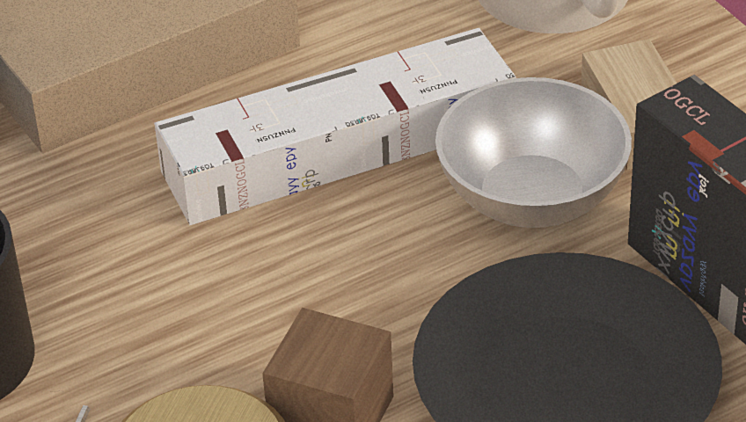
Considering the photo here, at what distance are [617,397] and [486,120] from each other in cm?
19.3

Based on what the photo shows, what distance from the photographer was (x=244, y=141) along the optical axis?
3.673ft

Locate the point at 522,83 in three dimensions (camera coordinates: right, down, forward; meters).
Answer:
(0.079, -0.068, 1.144)

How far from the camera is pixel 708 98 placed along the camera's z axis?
1.04m

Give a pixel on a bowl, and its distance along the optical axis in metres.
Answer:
[533, 150], 1.152 metres

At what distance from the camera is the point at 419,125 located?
1.15 metres

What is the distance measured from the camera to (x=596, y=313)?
106.1 centimetres

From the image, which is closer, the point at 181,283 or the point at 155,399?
the point at 155,399

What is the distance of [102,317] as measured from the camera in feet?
3.54

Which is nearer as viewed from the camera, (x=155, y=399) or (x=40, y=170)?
(x=155, y=399)

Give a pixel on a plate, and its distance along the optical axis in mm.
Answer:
(566,345), 1049 mm

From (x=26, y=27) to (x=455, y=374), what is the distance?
33.0 centimetres

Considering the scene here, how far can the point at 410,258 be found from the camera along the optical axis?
1.10m

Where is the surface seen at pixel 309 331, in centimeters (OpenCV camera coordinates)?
(-3.0, 5.6, 100.5)

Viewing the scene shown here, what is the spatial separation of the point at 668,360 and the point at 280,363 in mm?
188

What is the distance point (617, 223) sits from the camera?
43.96 inches

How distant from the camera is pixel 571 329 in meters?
1.06

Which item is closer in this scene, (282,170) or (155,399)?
(155,399)

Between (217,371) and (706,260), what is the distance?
0.24m
